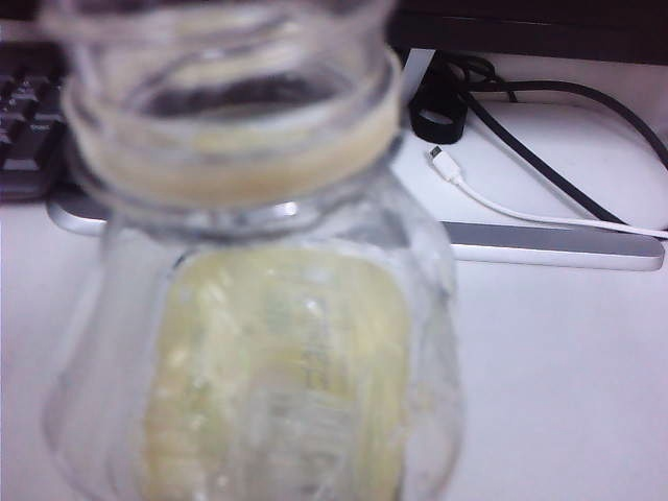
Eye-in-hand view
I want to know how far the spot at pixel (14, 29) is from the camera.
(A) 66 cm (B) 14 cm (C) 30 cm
C

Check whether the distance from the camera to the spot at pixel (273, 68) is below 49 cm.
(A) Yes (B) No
A

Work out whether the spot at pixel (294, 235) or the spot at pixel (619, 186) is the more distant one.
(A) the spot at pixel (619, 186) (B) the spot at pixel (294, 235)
A

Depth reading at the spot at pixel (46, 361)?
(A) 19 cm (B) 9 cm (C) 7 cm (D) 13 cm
A

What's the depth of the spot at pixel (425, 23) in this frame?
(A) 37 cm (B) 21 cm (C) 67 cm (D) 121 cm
B

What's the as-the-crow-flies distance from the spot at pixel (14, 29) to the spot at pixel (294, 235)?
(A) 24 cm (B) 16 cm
A

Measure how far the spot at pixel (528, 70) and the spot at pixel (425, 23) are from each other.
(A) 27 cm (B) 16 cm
B

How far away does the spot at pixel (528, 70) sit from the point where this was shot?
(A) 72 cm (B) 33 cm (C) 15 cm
B

